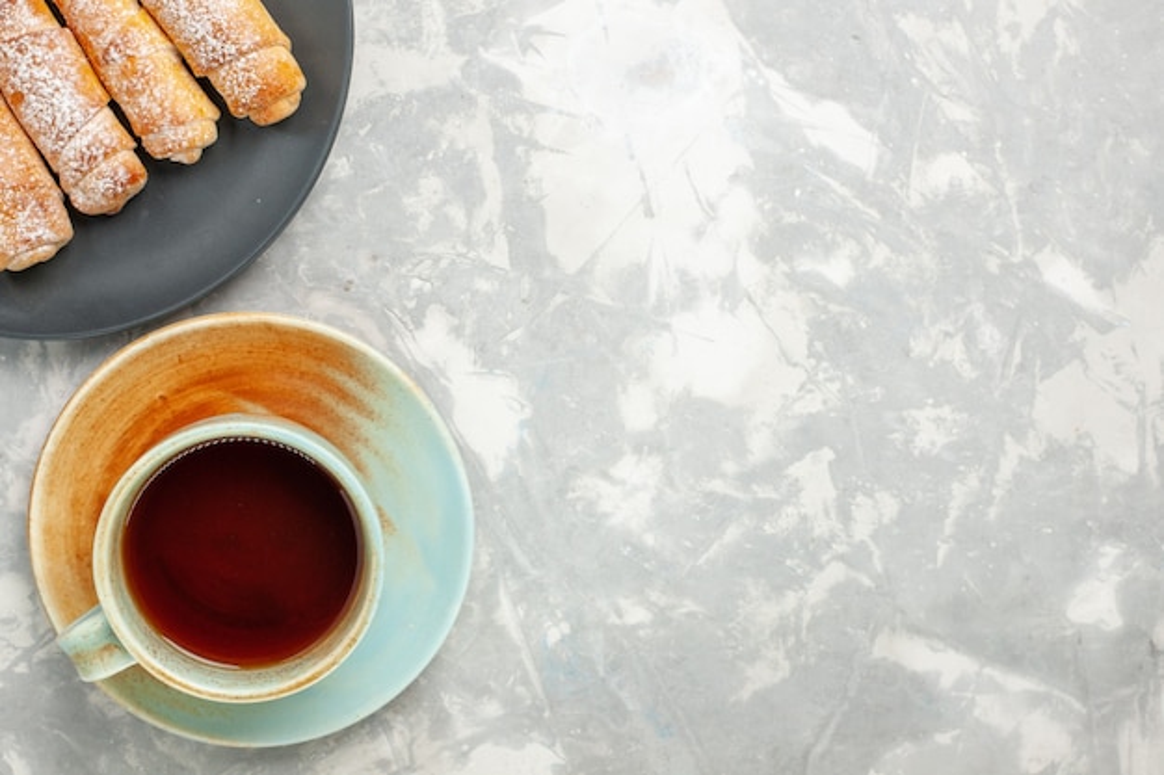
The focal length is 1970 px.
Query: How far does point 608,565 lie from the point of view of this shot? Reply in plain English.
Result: 29.7 in from the camera.
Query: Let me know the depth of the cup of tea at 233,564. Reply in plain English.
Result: About 26.2 in from the camera.
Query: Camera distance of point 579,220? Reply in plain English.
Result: I'd estimate 29.7 in.
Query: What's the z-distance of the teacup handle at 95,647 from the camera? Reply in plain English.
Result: It's about 24.8 in away.
